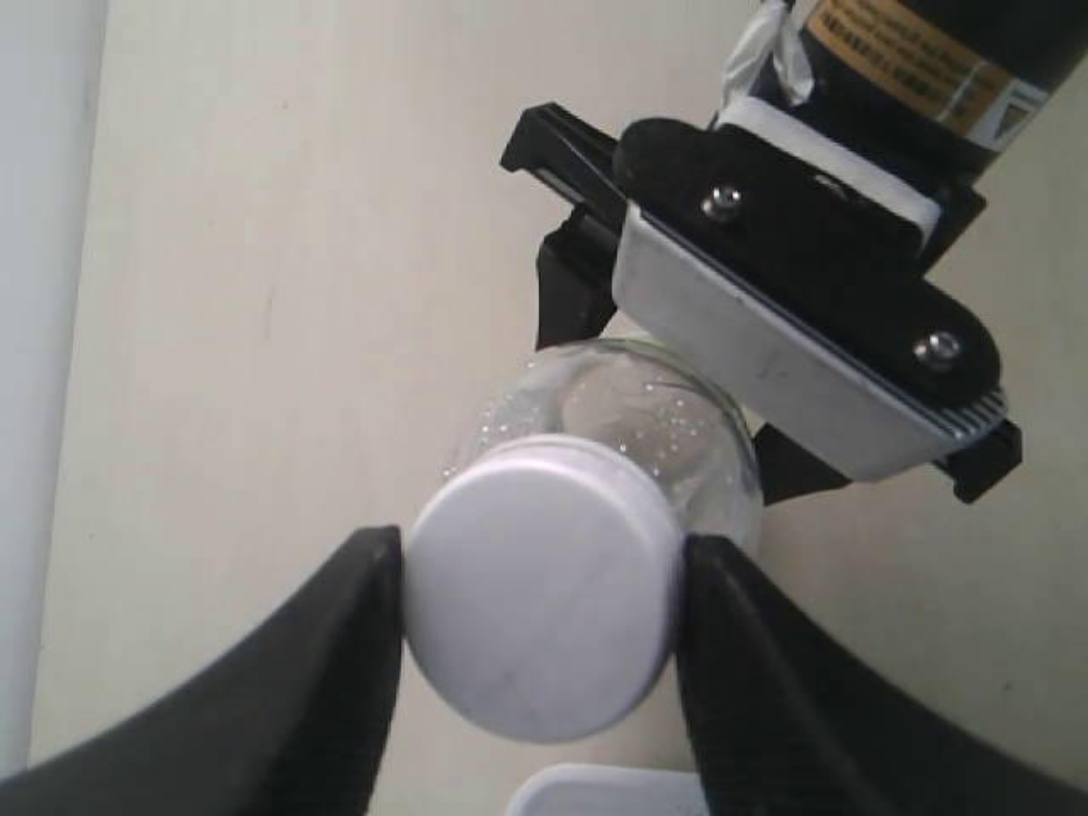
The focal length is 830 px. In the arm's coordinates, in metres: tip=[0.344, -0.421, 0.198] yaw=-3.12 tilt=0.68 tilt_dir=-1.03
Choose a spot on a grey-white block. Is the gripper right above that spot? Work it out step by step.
Grey-white block: at (799, 357)
Spot straight below the gripper: (758, 569)
Gap right in the picture ≈ 0.033 m
Gap up in the picture ≈ 0.040 m
Picture right, in the arm's axes = (cos(yaw), sin(yaw)) = (cos(-3.12), sin(-3.12)) = (-1.000, -0.022)
Picture up, in the arm's axes = (-sin(yaw), cos(yaw)) = (0.022, -1.000)
Move = gap right · picture right + gap up · picture up = 0.033 · (-1.000, -0.022) + 0.040 · (0.022, -1.000) = (-0.032, -0.041) m
Goal = tip + move = (0.344, -0.421) + (-0.032, -0.041) = (0.312, -0.462) m
Length of the move = √((-0.032)² + (-0.041)²) = 0.052 m
Lined up (within 0.02 m)? 0.052 ≥ 0.02, so no
